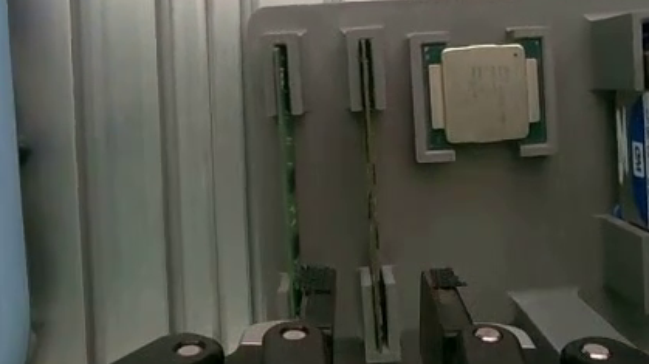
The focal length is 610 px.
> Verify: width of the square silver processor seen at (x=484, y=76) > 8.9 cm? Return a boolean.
False
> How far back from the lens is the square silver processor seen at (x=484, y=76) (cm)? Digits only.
27.2
